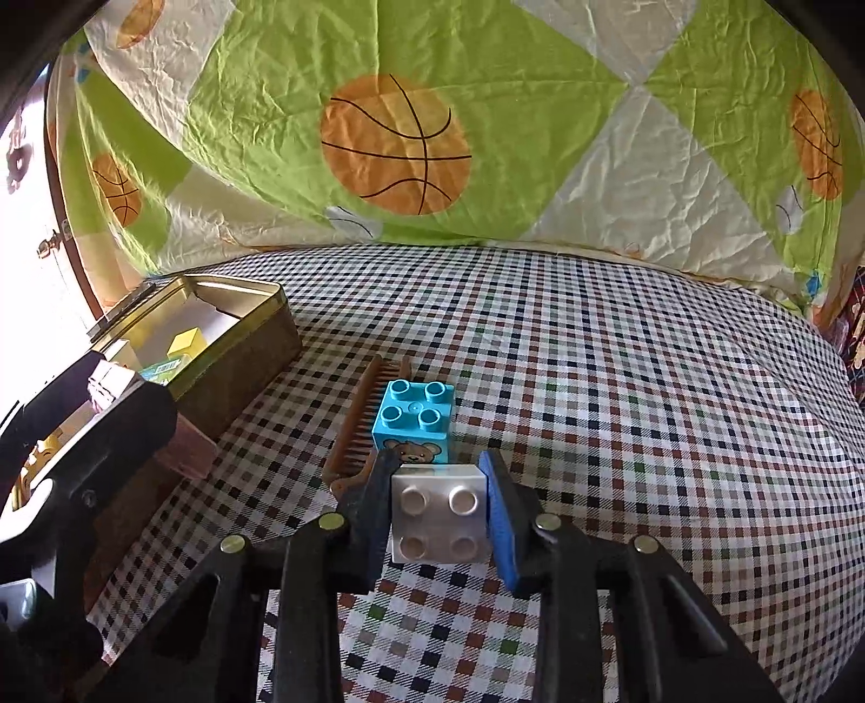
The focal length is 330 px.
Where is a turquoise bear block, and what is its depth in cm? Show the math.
Pixel: (412, 423)
Edge pixels: (375, 419), (449, 423)
Span in the image = √((449 - 375)² + (423 - 419)²) = 74 px
Actual span ≈ 3.0 cm
Depth = focal length · actual span / span in the image = 330 · 3.0 / 74 = 13.4 cm
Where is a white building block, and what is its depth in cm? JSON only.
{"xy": [437, 501], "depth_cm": 10.2}
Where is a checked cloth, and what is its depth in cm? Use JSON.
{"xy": [674, 409], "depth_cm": 17.3}
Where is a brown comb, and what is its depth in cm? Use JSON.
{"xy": [352, 452], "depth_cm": 15.3}
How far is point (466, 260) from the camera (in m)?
0.340
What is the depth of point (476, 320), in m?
0.256
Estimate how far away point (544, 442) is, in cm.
16.8
